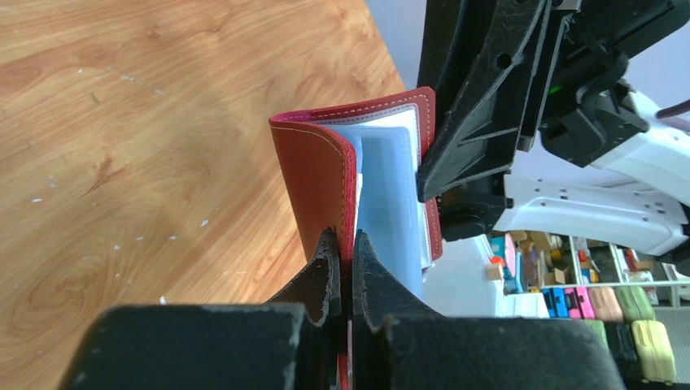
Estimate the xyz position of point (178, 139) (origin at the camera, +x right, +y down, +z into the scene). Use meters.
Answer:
(-0.125, -0.043, 0.253)

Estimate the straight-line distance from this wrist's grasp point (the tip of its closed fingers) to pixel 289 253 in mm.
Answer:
185

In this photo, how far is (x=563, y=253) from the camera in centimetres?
397.3

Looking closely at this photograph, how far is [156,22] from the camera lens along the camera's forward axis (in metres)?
0.26

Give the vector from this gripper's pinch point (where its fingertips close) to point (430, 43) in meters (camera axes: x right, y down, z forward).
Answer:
(0.046, -0.104, 0.046)

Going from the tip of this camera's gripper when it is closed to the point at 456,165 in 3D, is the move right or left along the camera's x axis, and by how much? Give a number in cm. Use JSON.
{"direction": "right", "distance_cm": 5.6}

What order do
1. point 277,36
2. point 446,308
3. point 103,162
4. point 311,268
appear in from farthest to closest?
point 446,308 > point 277,36 > point 103,162 > point 311,268

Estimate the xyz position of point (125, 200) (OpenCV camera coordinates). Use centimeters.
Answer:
(-14.0, 0.1, 21.6)

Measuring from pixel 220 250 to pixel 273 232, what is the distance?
0.06m

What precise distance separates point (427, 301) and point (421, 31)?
0.46m

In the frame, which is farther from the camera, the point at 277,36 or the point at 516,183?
the point at 516,183

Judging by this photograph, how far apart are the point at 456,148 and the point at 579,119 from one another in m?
0.16

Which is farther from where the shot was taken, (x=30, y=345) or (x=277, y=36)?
(x=277, y=36)

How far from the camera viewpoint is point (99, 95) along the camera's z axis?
215 mm

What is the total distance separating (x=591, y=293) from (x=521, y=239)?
956 millimetres

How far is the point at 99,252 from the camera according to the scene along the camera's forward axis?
19.9cm

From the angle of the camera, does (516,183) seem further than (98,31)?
Yes

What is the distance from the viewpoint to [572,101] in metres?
0.26

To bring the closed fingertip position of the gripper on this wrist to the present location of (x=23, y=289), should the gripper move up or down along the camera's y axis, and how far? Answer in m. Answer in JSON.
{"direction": "down", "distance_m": 0.027}

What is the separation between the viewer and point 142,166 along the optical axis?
229 mm

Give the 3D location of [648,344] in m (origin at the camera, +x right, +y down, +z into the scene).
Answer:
(2.766, 1.357, 3.233)

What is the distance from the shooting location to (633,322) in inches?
134.27

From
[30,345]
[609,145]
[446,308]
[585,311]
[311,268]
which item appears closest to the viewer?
[311,268]

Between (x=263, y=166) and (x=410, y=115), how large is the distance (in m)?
0.19

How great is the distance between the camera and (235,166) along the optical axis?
0.29 meters

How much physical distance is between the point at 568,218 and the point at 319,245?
0.38 meters

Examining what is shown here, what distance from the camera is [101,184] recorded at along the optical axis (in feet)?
0.68
